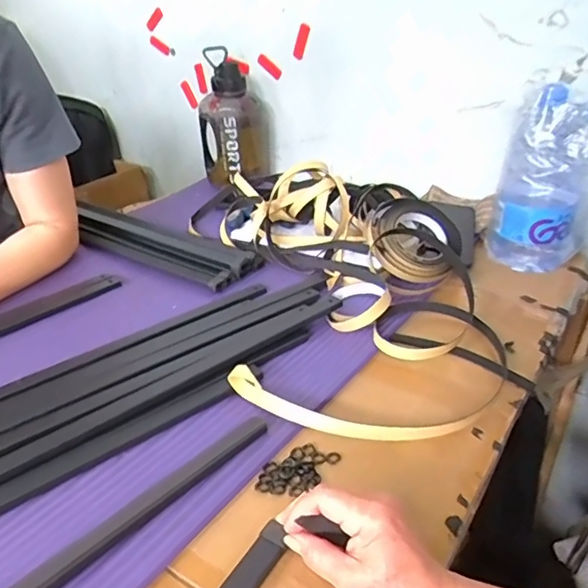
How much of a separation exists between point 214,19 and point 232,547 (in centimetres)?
104.3

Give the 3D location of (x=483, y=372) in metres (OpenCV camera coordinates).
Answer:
(0.206, 0.086, 0.576)

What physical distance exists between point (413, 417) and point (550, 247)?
0.393 metres

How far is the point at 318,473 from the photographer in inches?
17.81

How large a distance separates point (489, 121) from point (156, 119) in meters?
0.864

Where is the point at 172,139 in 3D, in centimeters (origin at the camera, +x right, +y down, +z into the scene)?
(-31.1, -39.5, 135.5)

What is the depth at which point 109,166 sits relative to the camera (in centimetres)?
147.8

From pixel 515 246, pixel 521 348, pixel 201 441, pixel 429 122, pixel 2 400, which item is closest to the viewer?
pixel 201 441

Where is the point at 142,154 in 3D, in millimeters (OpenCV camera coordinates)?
(-417, -385, 1462)

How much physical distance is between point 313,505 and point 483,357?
1.033 feet

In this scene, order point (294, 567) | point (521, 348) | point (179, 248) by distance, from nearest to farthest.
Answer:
point (294, 567)
point (521, 348)
point (179, 248)

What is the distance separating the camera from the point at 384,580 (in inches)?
13.10

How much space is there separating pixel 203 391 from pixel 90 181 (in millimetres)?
1151

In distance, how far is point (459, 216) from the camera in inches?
32.72

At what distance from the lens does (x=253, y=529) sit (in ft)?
1.323

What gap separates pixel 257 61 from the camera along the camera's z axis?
108.8cm

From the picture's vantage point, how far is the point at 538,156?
705 mm

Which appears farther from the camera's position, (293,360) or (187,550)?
(293,360)

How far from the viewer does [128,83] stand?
1.377 m

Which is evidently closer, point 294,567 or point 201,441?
point 294,567

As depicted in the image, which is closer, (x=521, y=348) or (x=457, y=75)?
(x=521, y=348)

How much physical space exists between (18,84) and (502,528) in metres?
0.927

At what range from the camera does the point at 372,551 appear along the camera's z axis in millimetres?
338
